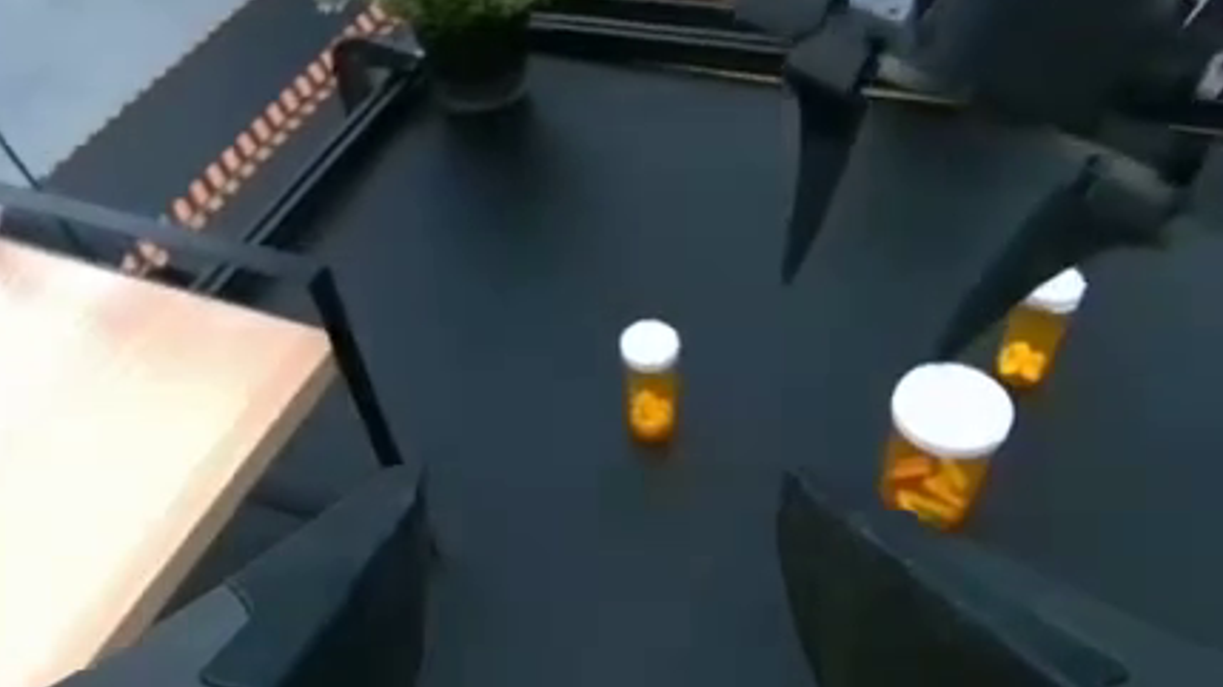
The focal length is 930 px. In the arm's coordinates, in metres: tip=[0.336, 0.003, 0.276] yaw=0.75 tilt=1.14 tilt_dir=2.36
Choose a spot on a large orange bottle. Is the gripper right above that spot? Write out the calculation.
Large orange bottle: at (945, 443)
Where the gripper would land: below the image
Gap right in the image: about 0.140 m
Gap up in the image: about 0.166 m
Image right, in the arm's axes = (cos(yaw), sin(yaw)) = (cos(0.75), sin(0.75)) = (0.732, 0.682)
Image up, in the arm's axes = (-sin(yaw), cos(yaw)) = (-0.682, 0.732)
Move = gap right * image right + gap up * image up = 0.140 * (0.732, 0.682) + 0.166 * (-0.682, 0.732) = (-0.011, 0.217) m
Goal = tip + move = (0.336, 0.003) + (-0.011, 0.217) = (0.325, 0.220) m
Length of the move = sqrt((-0.011)^2 + 0.217^2) = 0.217 m
Lined up (within 0.02 m)? 0.217 >= 0.02, so no
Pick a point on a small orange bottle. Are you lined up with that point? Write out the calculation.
Small orange bottle: at (648, 383)
Where the gripper would land: below the image
Gap right in the image: about 0.030 m
Gap up in the image: about 0.232 m
Image right, in the arm's axes = (cos(yaw), sin(yaw)) = (cos(0.75), sin(0.75)) = (0.732, 0.682)
Image up, in the arm's axes = (-sin(yaw), cos(yaw)) = (-0.682, 0.732)
Move = gap right * image right + gap up * image up = 0.030 * (0.732, 0.682) + 0.232 * (-0.682, 0.732) = (-0.136, 0.190) m
Goal = tip + move = (0.336, 0.003) + (-0.136, 0.190) = (0.200, 0.193) m
Length of the move = sqrt((-0.136)^2 + 0.190^2) = 0.234 m
Lined up (within 0.02 m)? 0.234 >= 0.02, so no
